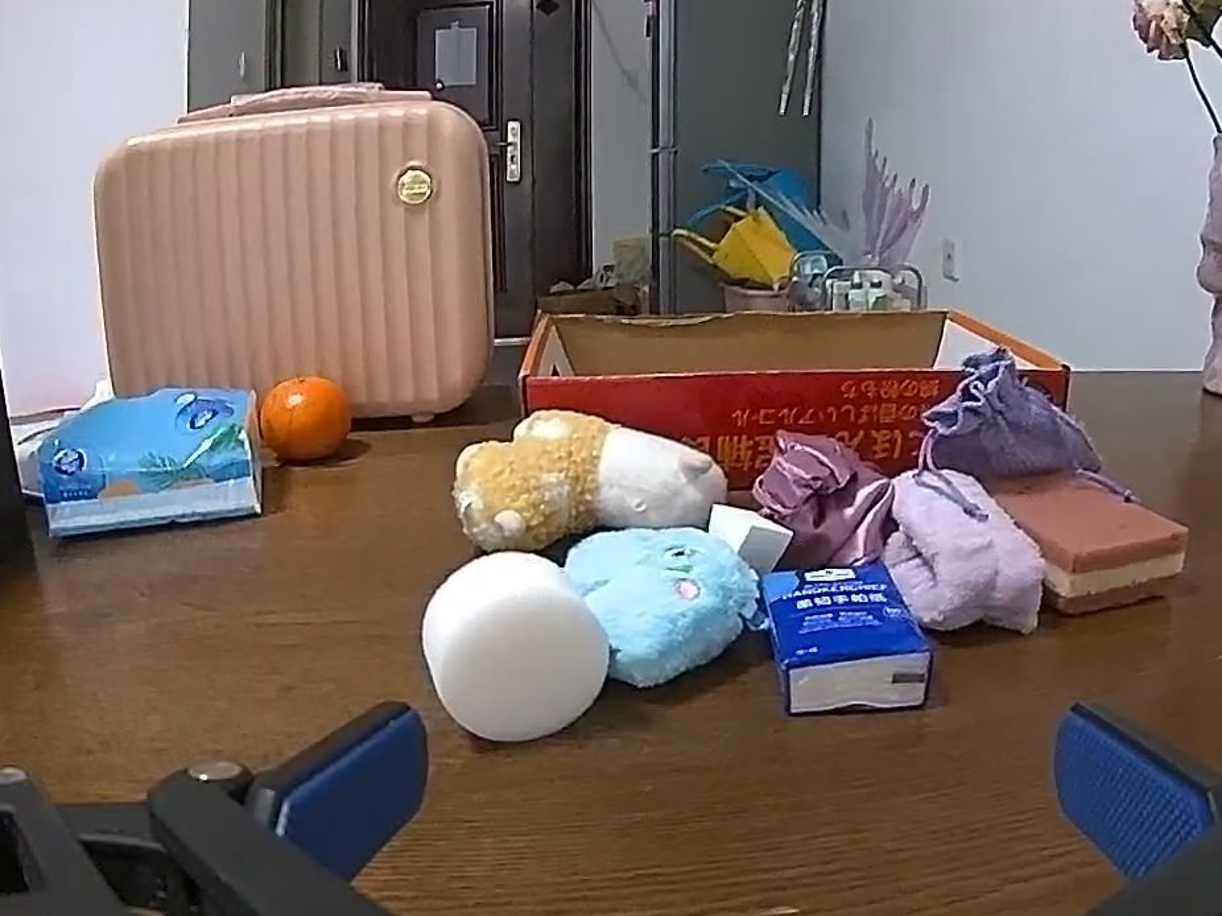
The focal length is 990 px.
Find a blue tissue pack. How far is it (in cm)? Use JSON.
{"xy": [849, 648], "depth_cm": 34.4}
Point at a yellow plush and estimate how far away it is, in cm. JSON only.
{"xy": [569, 475], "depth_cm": 48.2}
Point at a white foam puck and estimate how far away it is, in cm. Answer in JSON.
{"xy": [519, 655], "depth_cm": 31.3}
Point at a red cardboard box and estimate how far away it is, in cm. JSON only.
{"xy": [738, 380], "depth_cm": 55.5}
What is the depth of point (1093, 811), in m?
0.13
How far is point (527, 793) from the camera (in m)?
0.30
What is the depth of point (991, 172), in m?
1.92
